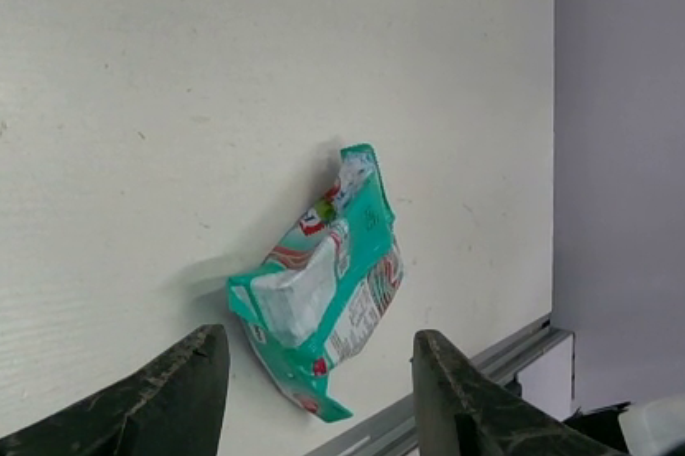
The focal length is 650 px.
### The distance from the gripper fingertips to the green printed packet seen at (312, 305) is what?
21.3 cm

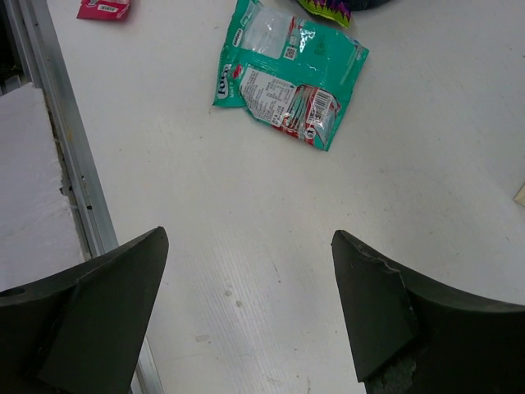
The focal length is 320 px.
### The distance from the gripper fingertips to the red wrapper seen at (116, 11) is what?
41.9 cm

